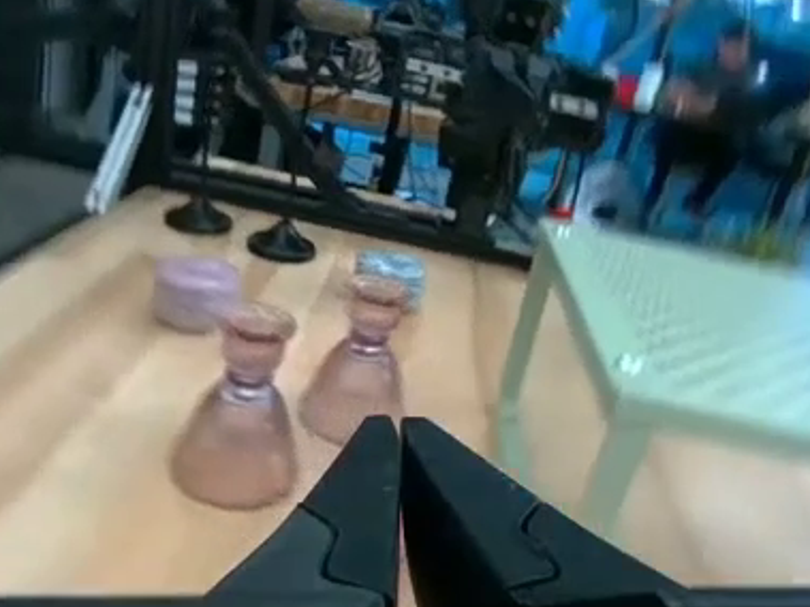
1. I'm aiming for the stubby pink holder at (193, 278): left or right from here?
left
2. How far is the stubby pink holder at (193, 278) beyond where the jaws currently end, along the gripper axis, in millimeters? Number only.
376
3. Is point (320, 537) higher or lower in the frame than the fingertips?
lower
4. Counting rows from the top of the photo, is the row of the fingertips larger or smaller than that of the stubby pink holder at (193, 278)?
larger
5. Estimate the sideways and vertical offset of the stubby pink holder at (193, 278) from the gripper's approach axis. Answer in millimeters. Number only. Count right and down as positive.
[-119, 78]
